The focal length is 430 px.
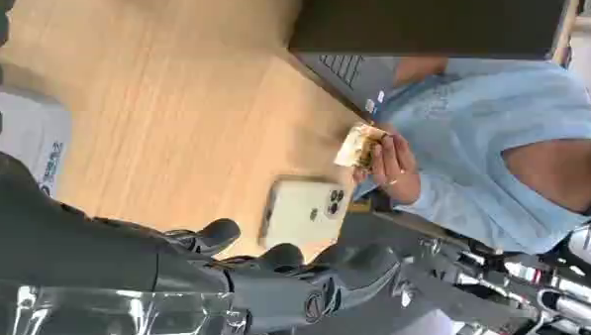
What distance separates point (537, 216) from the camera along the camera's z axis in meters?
0.703

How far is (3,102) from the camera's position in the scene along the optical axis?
0.232 meters

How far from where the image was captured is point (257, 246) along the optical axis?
1.690ft

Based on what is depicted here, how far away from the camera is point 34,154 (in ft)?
0.843

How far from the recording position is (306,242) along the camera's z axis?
58.9 cm

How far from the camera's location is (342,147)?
24.44 inches

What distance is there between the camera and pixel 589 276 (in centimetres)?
153.2
